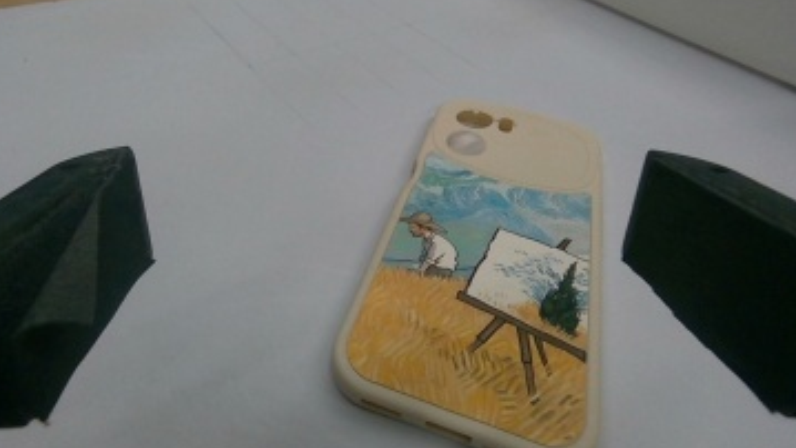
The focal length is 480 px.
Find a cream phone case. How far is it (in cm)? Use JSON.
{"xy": [466, 349], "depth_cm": 15.1}
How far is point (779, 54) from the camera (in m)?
0.297
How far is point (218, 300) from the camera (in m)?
0.174
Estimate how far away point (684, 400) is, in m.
0.155
